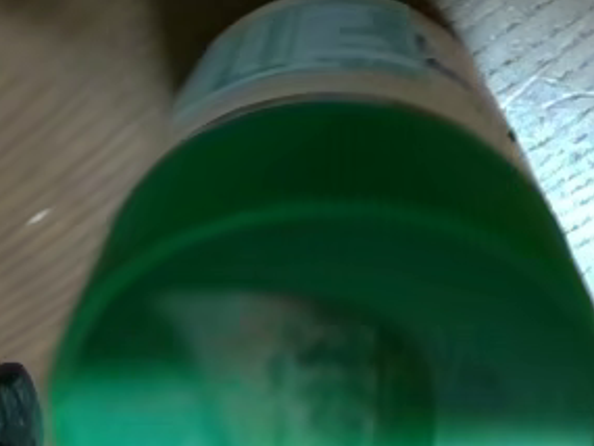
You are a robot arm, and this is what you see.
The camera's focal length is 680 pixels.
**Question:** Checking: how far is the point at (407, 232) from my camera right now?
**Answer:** About 6.8cm from the camera.

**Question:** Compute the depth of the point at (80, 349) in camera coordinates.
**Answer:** Maybe 7.8cm.

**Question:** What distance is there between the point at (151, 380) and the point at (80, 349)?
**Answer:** ~0.8cm

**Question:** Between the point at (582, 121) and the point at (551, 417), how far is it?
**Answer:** ~8.9cm

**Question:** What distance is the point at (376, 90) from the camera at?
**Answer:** 8.5cm or so.

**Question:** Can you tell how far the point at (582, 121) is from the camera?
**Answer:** It's about 14.6cm away.

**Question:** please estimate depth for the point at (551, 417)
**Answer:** Looks like 7.8cm.

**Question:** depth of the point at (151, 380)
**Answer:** 8.0cm, roughly.

